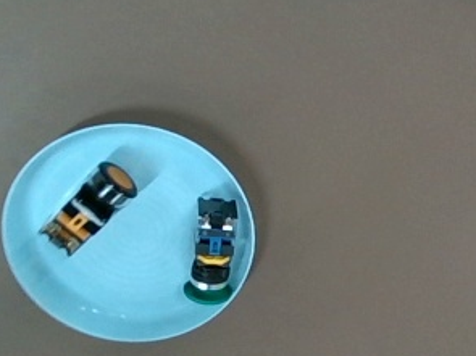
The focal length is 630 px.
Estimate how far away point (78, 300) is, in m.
0.505
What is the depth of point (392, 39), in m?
0.460
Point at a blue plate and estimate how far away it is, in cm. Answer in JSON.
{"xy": [116, 290], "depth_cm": 50.8}
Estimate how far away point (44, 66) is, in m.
0.433
